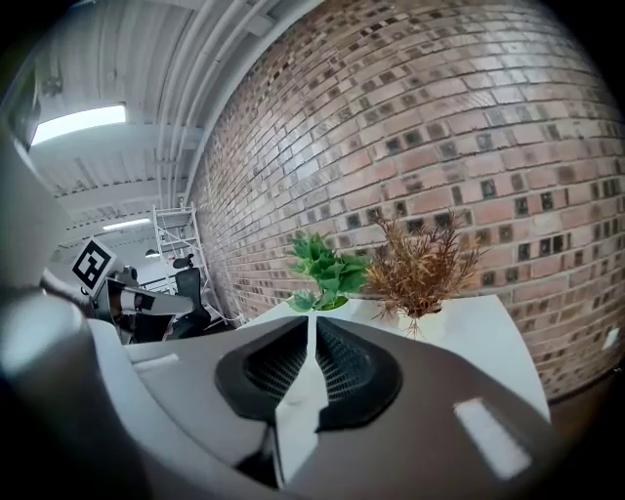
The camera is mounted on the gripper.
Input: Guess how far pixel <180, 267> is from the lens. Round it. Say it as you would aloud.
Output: One hundred thirty-six centimetres.
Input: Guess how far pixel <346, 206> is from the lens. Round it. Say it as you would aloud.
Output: Forty-eight centimetres.
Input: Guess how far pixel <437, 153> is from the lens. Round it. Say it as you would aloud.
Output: Twenty-eight centimetres.
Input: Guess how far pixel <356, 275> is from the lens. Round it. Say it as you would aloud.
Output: Thirty-six centimetres.
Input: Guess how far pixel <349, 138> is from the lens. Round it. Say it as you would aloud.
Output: Forty-two centimetres.
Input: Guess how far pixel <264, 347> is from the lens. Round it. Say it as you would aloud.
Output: Six centimetres.
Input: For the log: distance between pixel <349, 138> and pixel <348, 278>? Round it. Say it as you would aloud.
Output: Forty-four centimetres.
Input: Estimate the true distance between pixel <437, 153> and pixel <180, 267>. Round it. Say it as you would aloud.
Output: Two hundred twenty-three centimetres.
